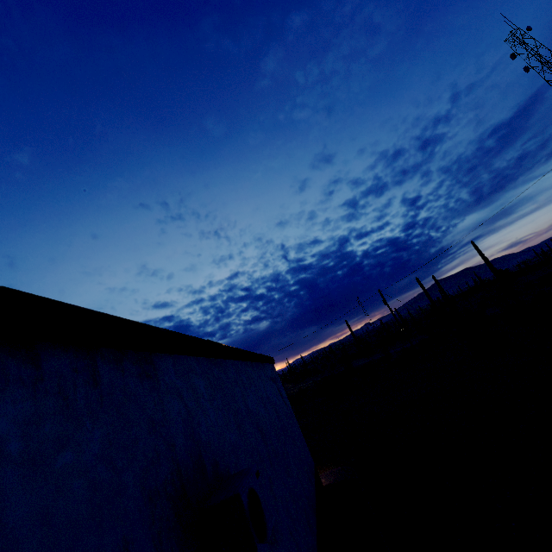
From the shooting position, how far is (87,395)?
184cm

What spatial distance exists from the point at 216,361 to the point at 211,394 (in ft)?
2.74

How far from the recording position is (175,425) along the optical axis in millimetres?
2676

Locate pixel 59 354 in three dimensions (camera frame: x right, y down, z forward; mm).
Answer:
(-1387, 501, 1771)

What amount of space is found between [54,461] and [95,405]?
43 centimetres

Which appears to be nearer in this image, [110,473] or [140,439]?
[110,473]

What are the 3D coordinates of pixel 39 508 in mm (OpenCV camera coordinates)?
(-1109, 1089, 1293)

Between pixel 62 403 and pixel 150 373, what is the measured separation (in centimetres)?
104

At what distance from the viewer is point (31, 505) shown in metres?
1.27

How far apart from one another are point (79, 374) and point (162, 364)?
3.73 feet

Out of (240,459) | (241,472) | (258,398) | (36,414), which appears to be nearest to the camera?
(36,414)

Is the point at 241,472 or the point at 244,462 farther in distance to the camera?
the point at 244,462

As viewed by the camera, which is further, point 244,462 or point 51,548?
point 244,462

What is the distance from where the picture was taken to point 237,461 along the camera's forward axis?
373 cm

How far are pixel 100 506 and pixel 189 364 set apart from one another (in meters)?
2.02

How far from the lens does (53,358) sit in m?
1.72

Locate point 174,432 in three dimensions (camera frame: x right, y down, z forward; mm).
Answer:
(-959, 1481, 2611)

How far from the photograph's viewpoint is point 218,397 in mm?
4086

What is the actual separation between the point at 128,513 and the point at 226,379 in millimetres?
3084

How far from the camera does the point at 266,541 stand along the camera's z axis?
2.48 meters

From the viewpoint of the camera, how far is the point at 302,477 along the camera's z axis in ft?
24.1

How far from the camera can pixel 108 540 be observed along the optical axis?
5.06 ft

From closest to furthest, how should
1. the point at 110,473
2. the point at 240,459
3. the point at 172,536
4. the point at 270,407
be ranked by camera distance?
the point at 110,473 < the point at 172,536 < the point at 240,459 < the point at 270,407
